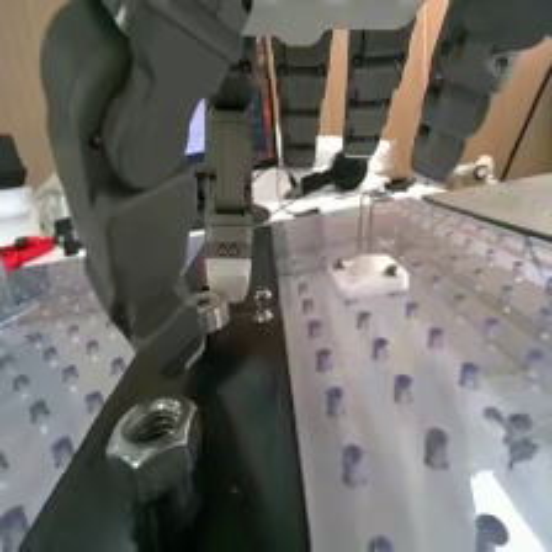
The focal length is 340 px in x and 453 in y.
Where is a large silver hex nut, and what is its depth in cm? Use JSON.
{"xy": [154, 449], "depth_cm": 7.1}
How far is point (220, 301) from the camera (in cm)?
14.5
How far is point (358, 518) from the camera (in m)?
0.082
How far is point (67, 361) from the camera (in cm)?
17.7
